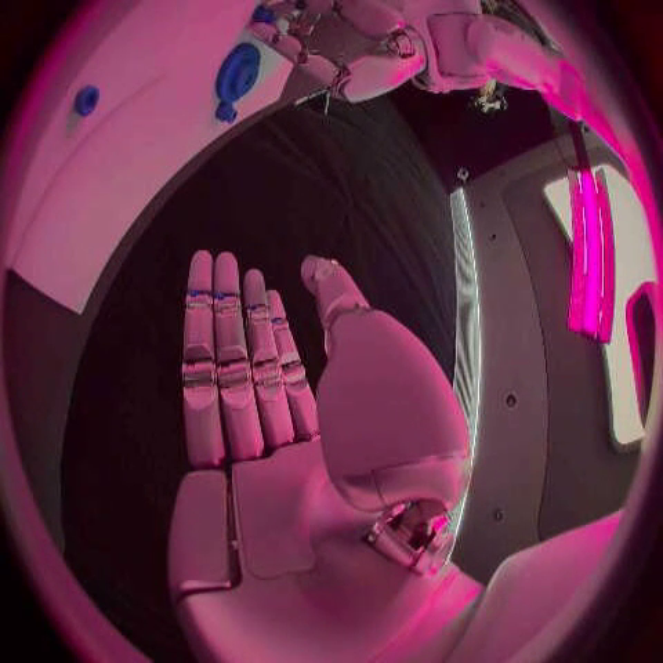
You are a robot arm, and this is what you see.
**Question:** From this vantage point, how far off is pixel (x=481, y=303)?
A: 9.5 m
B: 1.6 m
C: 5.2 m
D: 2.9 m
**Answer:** B

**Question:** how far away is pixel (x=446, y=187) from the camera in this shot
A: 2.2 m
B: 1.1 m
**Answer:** A

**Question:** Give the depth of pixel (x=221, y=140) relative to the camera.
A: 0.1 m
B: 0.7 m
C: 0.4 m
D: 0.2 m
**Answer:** D

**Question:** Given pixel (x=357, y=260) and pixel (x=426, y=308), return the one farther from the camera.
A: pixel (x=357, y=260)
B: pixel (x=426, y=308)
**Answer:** B

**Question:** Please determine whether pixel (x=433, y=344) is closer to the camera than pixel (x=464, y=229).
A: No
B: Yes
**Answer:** B

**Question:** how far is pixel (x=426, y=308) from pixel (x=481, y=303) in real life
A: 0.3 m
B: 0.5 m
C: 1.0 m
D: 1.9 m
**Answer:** C

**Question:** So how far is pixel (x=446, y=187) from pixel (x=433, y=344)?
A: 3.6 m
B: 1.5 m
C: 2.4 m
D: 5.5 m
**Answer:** C

